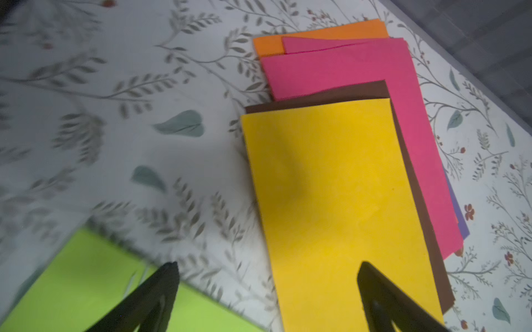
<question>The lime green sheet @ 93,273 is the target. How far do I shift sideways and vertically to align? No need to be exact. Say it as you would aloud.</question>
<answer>left by ten centimetres; down by one centimetre</answer>
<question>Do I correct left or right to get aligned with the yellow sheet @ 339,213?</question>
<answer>right</answer>
